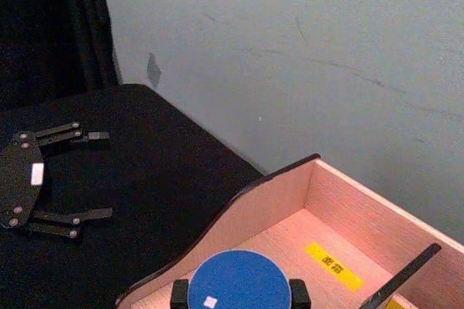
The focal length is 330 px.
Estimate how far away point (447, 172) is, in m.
0.268
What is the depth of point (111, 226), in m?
0.395
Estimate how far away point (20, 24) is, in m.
0.677
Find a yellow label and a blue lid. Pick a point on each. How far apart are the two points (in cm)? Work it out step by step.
Yellow label: pixel (314, 250), depth ≈ 26.2 cm
Blue lid: pixel (239, 297), depth ≈ 14.8 cm
Offset in the image plane ≈ 6.6 cm
Depth offset = 26.2 - 14.8 = 11.4 cm
Total distance = √(offset in the image plane² + depth offset²) = √(6.6² + 11.4²) = 13.2 cm
